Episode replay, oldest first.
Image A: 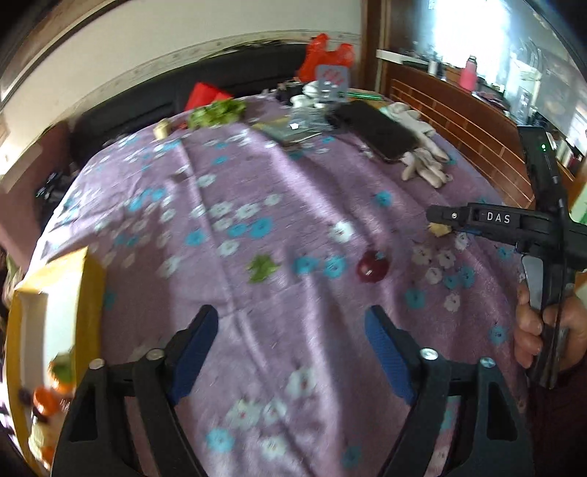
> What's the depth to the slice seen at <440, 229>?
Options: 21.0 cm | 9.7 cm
21.0 cm
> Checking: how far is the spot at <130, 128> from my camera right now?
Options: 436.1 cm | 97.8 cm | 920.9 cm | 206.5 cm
97.8 cm
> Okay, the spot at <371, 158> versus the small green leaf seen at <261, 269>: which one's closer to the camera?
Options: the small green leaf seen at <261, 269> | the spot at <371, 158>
the small green leaf seen at <261, 269>
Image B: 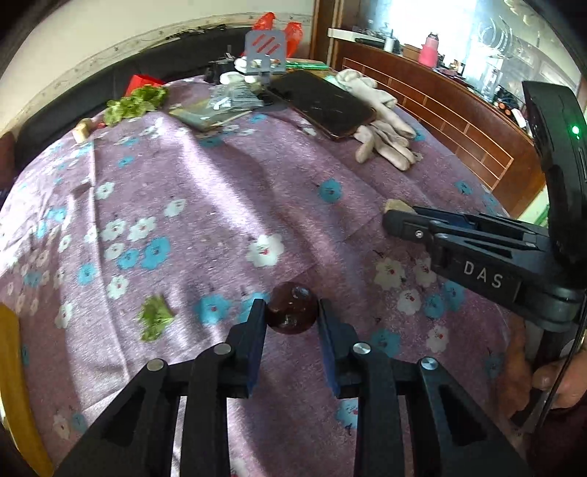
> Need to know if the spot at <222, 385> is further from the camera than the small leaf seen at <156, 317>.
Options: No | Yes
No
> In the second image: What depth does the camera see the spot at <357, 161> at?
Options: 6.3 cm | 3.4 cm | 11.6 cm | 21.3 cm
21.3 cm
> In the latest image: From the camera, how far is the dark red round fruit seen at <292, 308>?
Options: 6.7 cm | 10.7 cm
10.7 cm
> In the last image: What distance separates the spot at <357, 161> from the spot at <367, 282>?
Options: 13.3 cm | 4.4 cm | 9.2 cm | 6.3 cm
13.3 cm
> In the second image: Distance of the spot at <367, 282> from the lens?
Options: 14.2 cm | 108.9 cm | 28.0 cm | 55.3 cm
14.2 cm
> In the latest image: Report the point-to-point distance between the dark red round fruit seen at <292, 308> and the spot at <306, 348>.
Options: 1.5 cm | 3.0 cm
3.0 cm
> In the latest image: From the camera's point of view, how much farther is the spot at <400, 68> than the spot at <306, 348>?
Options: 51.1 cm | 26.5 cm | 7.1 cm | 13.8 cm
51.1 cm
